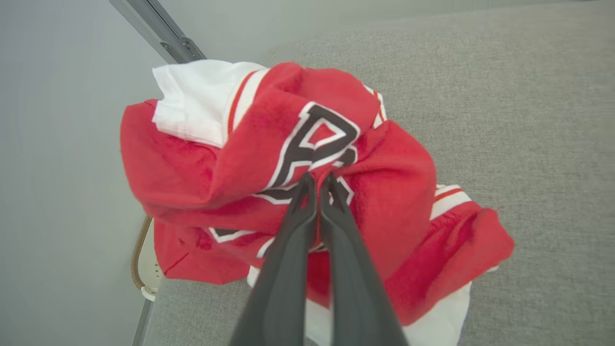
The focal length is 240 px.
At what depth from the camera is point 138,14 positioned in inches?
20.84

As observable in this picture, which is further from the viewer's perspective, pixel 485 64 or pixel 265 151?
pixel 485 64

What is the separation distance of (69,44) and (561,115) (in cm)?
68.0

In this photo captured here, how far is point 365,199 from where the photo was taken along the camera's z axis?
10.8cm

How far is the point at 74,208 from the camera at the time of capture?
401mm

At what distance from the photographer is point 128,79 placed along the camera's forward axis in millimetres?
499

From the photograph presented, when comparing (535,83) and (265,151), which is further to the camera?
(535,83)

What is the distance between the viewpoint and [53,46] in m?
0.367

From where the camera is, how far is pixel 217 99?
0.137 metres

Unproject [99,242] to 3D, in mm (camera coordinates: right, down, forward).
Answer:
(-403, 149, 439)

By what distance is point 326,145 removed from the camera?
9.8cm

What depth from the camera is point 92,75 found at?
1.407ft

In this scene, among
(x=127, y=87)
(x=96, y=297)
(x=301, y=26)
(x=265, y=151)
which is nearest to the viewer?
(x=265, y=151)

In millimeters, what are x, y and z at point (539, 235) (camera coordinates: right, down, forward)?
(148, 44, 143)

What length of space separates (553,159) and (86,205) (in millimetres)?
644

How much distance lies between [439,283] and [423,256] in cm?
1.5

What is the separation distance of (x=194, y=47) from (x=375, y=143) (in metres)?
0.790

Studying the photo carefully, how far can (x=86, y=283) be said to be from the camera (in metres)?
0.412

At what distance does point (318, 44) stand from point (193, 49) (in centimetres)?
58.9

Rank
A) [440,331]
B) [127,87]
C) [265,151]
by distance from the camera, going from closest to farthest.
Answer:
[265,151] → [440,331] → [127,87]

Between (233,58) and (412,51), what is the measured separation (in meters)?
0.639

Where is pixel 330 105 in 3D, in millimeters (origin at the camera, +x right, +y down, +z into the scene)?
(10, -27, 104)
